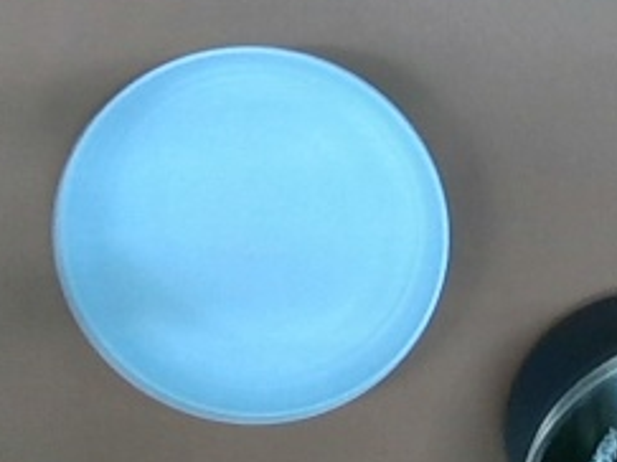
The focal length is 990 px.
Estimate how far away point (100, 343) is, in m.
0.508
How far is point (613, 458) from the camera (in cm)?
43.4
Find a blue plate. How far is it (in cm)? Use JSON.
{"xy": [255, 222], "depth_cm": 51.4}
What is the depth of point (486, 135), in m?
0.506
